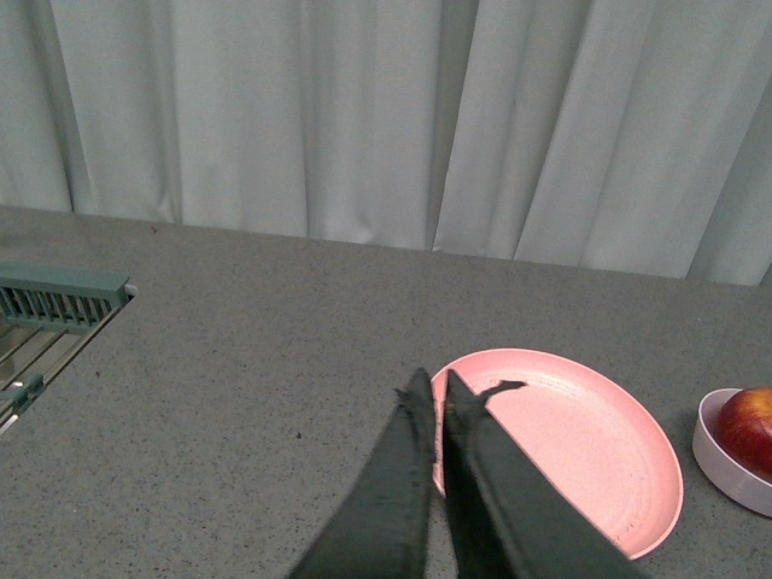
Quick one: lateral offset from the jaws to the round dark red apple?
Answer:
Best guess: 29.7 cm right.
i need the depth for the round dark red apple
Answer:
That's 40.9 cm.
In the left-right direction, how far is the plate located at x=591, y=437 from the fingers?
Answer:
Just about 18.6 cm right.
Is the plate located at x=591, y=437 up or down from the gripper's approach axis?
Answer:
Go down.
